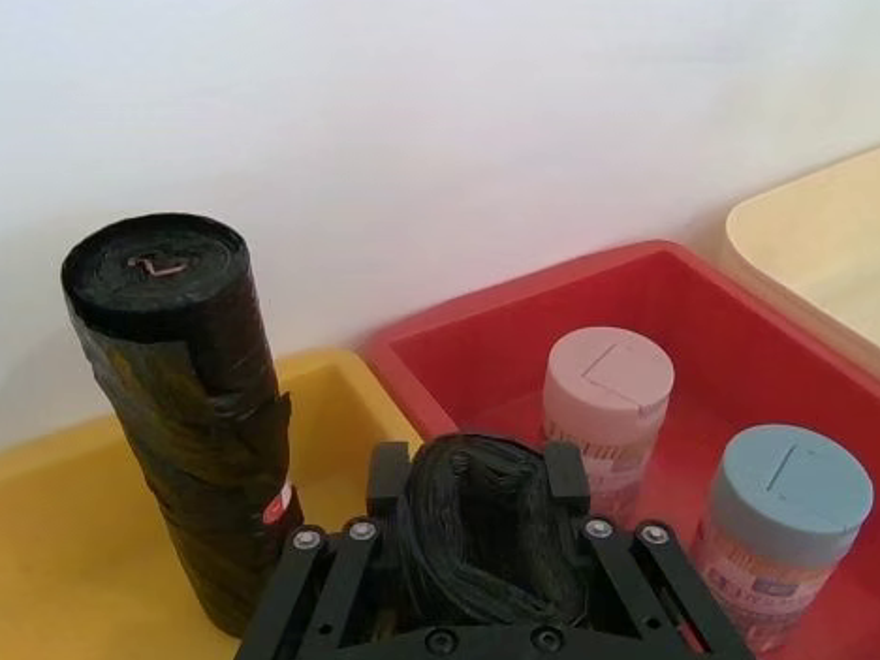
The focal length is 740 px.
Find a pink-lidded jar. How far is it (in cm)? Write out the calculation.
Position in the image: (608, 386)
Edges: (544, 402), (655, 437)
Span in pixels = sqrt((655 - 544)^2 + (437 - 402)^2) = 116 px
True span ≈ 4.7 cm
Depth = focal length * true span / span in pixels = 740 * 4.7 / 116 = 30.0 cm
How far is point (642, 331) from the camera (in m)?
0.421
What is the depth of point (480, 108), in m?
0.294
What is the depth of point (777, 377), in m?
0.356
